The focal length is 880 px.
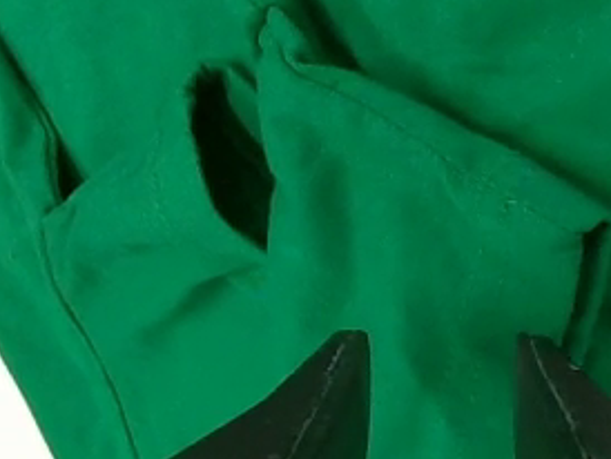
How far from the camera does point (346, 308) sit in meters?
0.181

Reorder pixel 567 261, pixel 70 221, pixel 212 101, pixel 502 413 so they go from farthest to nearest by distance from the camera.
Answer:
1. pixel 70 221
2. pixel 212 101
3. pixel 502 413
4. pixel 567 261

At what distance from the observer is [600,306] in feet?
0.519

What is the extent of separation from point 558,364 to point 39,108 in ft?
0.593

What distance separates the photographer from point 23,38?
249 millimetres

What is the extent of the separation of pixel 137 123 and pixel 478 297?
4.27 inches

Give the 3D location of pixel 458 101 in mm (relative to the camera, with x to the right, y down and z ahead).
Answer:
(29, -24, 165)

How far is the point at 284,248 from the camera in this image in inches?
7.12

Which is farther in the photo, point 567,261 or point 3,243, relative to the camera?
point 3,243

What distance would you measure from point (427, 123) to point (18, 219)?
153mm

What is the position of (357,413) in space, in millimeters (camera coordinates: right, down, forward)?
(8, 26, 126)

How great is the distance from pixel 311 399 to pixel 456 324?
6.3 centimetres

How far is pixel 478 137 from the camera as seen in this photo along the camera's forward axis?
15.7 cm

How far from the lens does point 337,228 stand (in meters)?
0.176

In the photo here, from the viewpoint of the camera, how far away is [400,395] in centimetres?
18.0

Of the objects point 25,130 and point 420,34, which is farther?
point 25,130

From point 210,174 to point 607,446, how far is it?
0.429 ft

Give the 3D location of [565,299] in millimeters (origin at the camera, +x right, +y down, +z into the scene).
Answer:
(46, 12, 151)

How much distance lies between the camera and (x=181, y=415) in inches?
10.00

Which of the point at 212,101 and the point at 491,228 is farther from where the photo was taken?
the point at 212,101

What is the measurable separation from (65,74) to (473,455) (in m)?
0.146

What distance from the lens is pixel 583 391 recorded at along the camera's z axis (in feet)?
0.352

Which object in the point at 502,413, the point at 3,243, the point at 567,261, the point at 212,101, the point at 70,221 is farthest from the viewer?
the point at 3,243
